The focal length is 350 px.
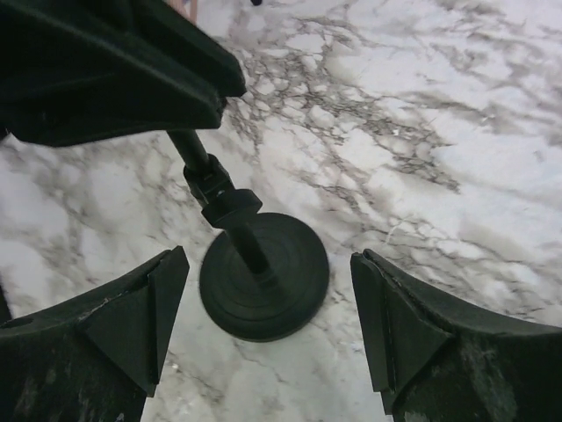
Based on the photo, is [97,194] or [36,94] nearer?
[36,94]

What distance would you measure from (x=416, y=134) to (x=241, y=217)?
0.250 m

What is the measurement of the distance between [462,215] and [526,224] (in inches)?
1.92

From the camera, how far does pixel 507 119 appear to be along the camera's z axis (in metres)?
0.337

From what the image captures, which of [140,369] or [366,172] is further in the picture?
[366,172]

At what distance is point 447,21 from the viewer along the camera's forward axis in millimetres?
435

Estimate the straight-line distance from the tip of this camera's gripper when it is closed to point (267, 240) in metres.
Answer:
0.147

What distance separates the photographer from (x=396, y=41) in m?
0.431

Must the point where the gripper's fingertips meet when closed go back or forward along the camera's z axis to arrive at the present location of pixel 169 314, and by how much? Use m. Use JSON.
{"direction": "back", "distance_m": 0.019}

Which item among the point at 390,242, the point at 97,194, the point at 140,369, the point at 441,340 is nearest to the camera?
the point at 441,340

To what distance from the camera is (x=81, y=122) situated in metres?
0.134

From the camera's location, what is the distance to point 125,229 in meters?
0.353

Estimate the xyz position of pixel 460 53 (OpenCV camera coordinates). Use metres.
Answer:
(0.207, -0.188, 0.399)

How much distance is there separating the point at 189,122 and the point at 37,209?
1.199 ft

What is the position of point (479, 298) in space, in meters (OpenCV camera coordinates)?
(0.147, 0.064, 0.256)

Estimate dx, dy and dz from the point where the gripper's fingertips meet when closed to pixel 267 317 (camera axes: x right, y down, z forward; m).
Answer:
(-0.007, 0.060, 0.114)

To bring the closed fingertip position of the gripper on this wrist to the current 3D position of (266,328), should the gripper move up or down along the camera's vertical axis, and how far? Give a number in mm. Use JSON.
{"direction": "down", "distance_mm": 67}

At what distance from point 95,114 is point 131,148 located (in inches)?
12.12

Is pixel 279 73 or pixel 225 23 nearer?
pixel 279 73

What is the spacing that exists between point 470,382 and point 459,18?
504 millimetres

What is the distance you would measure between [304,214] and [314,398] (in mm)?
154

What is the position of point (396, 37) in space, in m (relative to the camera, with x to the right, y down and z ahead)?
(0.144, -0.225, 0.436)

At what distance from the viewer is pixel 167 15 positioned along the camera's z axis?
118 millimetres

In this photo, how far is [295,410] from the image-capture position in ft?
0.789

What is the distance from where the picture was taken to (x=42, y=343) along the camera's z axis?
61 millimetres

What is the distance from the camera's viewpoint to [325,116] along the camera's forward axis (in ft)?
1.262

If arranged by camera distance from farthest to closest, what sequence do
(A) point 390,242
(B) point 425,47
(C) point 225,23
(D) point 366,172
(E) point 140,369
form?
(C) point 225,23
(B) point 425,47
(D) point 366,172
(A) point 390,242
(E) point 140,369
